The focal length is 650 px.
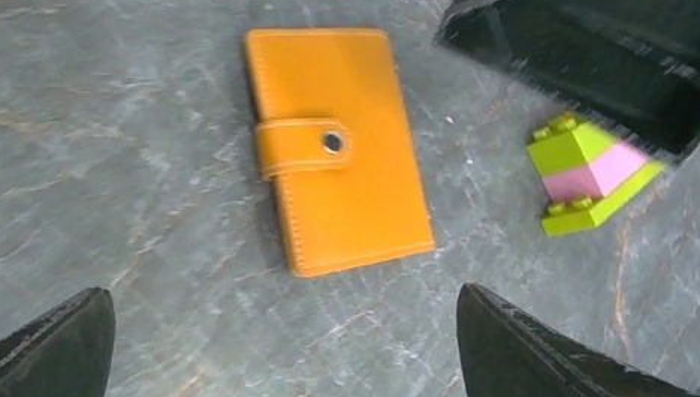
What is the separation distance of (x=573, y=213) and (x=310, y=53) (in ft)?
0.55

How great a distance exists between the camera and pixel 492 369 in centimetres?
12.3

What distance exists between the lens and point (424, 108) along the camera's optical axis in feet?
1.09

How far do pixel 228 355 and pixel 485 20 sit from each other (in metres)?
0.15

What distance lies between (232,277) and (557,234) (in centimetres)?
19.0

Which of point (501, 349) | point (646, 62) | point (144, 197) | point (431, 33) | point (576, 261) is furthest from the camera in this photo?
point (576, 261)

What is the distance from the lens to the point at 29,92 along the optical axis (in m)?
0.23

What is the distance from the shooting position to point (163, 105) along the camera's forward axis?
25.5 centimetres

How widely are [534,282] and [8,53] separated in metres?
0.27

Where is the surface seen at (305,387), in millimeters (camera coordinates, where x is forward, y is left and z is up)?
(265, 19, -78)

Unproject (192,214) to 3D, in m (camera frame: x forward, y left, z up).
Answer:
(0.253, 0.063, -0.007)

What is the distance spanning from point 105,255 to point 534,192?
0.769 ft

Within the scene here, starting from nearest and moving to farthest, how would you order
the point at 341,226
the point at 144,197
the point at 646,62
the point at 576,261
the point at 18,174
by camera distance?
the point at 646,62 → the point at 18,174 → the point at 144,197 → the point at 341,226 → the point at 576,261

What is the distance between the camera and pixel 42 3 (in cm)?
23.6

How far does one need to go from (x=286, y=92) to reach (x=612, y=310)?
0.24m

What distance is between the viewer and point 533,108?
0.38 meters

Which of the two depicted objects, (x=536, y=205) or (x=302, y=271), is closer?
(x=302, y=271)

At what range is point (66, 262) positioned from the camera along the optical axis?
0.22 metres

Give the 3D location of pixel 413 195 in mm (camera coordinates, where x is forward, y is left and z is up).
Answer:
(290, -27, 1)

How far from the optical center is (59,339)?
0.11 m

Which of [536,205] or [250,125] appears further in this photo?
[536,205]

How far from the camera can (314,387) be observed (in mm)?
268

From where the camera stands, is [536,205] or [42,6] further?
[536,205]
